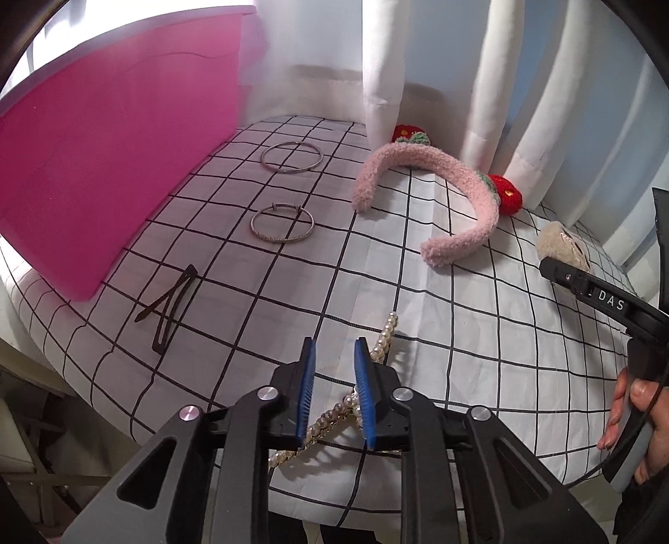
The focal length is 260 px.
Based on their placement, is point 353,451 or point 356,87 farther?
point 356,87

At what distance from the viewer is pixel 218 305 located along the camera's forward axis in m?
0.164

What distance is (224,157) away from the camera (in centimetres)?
26.2

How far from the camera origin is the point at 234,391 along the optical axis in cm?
13.4

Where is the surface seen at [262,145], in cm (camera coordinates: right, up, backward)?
(-9.0, 16.8, -28.2)

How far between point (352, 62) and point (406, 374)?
1.270 feet

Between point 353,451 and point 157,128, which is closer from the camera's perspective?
point 353,451

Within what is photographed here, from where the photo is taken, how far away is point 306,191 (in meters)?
0.236

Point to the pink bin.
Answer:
(104, 167)

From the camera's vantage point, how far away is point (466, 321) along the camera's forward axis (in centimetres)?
17.6

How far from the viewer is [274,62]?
0.253 meters

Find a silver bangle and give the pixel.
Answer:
[283,224]

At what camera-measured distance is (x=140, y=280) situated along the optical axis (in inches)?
6.53

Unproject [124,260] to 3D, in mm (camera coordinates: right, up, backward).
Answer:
(-188, 17, -173)

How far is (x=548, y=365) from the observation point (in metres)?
0.159

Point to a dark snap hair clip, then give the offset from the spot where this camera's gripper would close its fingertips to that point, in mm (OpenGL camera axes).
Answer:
(170, 308), offset (-118, 14, -27)

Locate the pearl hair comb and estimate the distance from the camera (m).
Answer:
(379, 351), 0.147 m

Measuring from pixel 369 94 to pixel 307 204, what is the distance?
0.498 feet

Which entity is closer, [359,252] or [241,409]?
[241,409]

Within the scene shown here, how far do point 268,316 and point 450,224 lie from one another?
0.622ft

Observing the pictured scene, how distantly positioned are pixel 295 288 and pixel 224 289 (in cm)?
5.1

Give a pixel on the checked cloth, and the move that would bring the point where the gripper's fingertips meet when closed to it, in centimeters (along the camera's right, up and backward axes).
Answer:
(459, 334), offset (9.1, -0.5, -3.9)
